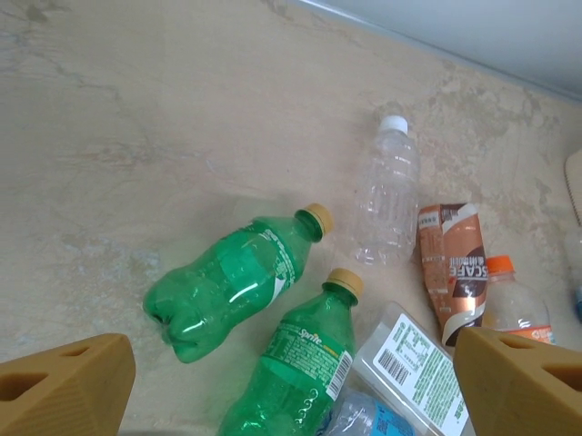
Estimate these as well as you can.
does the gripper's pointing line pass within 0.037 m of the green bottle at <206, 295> Nope.
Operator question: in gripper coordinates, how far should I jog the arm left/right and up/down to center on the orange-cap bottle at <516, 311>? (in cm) 21.9 cm right, 16.0 cm down.
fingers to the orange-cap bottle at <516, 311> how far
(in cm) About 33.5 cm.
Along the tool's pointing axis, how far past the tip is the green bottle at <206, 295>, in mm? About 112 mm.
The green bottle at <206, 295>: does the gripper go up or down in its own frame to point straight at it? Down.
